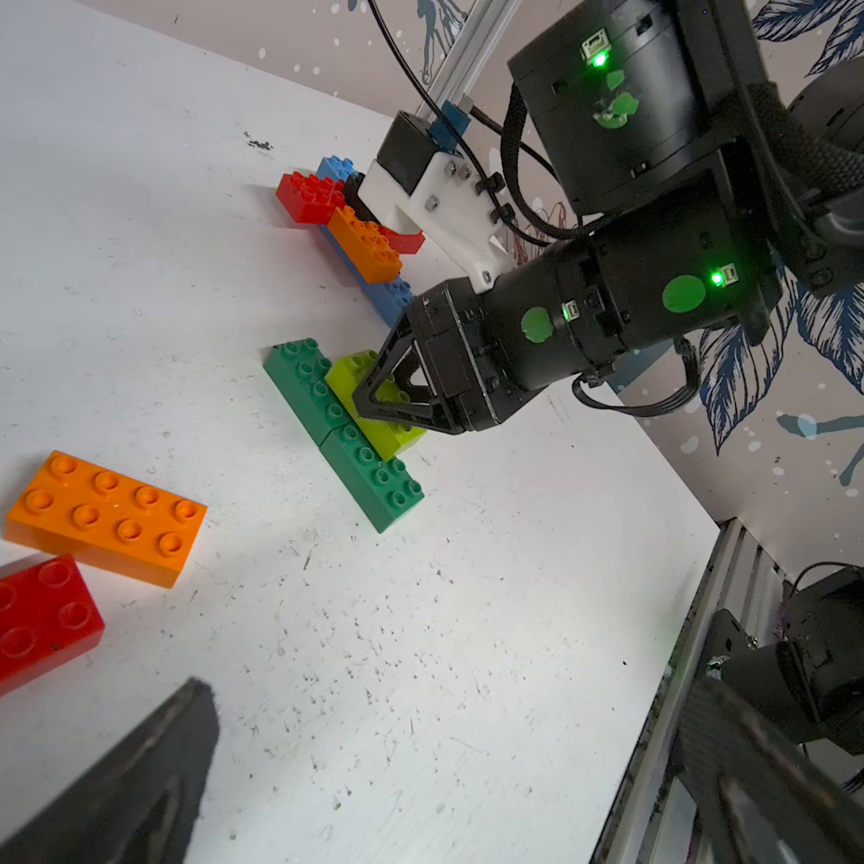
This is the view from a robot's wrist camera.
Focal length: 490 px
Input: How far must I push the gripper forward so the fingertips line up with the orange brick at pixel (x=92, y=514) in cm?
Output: Roughly 9.8 cm ahead of the tips.
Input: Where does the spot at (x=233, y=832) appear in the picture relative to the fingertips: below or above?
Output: In the picture, the spot at (x=233, y=832) is below the fingertips.
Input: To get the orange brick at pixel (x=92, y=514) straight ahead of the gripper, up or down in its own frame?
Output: It's down.
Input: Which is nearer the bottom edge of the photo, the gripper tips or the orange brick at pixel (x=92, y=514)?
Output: The gripper tips are closer to the bottom edge than the orange brick at pixel (x=92, y=514).
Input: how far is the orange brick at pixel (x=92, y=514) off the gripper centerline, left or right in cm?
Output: Maybe 14.4 cm left.
